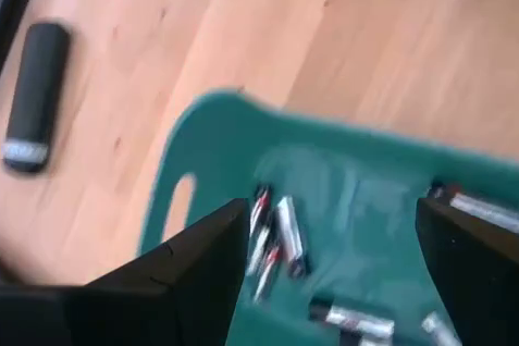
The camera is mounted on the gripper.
I'd like the distance from the camera to the small battery located at (504, 217).
A) 0.043 m
B) 0.404 m
C) 0.091 m
D) 0.191 m
D

aligned with the teal bin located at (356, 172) within 0.02 m?
A) No
B) Yes
A

I'd like to know the vertical offset, gripper frame, from my fingers' line to the small battery located at (504, 217).
A) down by 0.042 m
B) up by 0.042 m
A

how far is the teal bin in front of gripper along the direction its pointing
A) 0.068 m
B) 0.109 m
B

Can you see if the small battery located at (504, 217) is left of the fingertips?
A) Yes
B) No
B

